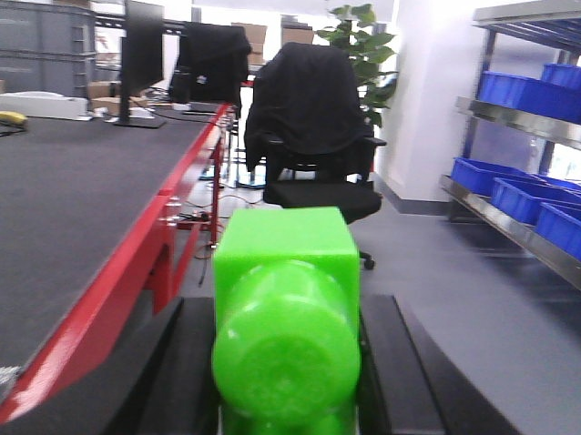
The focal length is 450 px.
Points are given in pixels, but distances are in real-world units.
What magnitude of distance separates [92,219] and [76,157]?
487 millimetres

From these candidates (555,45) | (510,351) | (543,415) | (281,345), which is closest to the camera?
(281,345)

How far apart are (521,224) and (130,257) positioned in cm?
200.9

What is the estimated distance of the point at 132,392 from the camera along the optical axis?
0.252 feet

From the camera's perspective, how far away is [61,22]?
199.3 centimetres

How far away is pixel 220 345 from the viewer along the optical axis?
0.09m

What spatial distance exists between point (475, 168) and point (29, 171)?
2310 mm

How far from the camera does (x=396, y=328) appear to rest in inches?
3.79

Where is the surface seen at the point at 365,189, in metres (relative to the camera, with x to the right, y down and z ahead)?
(0.374, -0.139, 2.254)

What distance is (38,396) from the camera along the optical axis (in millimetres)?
423

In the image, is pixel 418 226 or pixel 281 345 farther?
pixel 418 226

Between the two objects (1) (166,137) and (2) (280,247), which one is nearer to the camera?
(2) (280,247)

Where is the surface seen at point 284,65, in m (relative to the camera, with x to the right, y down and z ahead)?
(-0.029, -0.752, 2.193)

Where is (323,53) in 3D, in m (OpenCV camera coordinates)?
(0.169, -0.837, 2.270)

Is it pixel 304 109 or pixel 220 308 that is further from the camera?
pixel 304 109

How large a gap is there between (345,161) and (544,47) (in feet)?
5.10

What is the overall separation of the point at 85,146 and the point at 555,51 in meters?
2.82

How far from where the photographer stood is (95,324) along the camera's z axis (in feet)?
2.00

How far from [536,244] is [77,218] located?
78.01 inches

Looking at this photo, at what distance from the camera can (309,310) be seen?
0.272 ft

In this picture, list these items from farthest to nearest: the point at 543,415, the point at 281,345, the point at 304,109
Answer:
1. the point at 304,109
2. the point at 543,415
3. the point at 281,345

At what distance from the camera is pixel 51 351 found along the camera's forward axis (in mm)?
532

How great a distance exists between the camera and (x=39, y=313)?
1.834 ft
